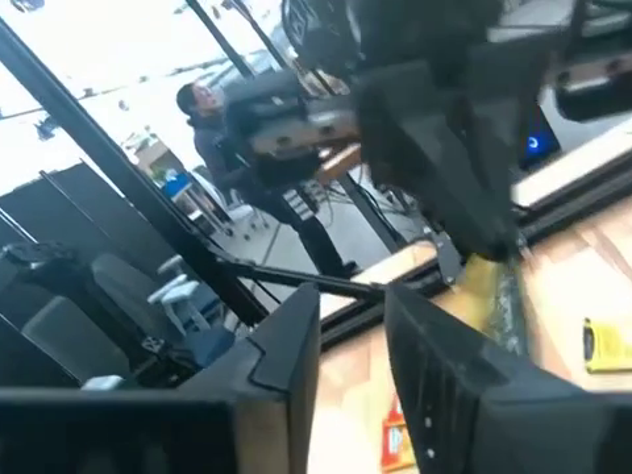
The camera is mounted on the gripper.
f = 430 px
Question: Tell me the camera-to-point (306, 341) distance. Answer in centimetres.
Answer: 7.8cm

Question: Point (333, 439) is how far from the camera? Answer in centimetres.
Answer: 55.5cm

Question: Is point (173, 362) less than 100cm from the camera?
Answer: yes

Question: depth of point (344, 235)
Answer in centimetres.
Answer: 294.2cm

